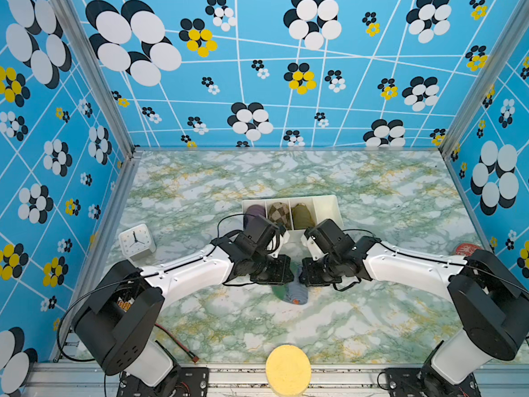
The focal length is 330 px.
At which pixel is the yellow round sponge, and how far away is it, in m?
(289, 368), 0.746 m
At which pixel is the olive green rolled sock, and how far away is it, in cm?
(302, 218), 97.3 cm
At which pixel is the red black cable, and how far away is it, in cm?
(193, 356), 78.9 cm
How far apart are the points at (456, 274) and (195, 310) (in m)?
0.632
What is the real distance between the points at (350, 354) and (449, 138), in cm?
83.4
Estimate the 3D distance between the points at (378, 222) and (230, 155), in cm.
56.0
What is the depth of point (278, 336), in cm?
82.3
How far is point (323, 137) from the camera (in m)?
1.232
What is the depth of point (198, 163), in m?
1.186
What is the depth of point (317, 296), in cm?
88.4
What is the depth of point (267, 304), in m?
0.870
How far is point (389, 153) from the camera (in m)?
1.215
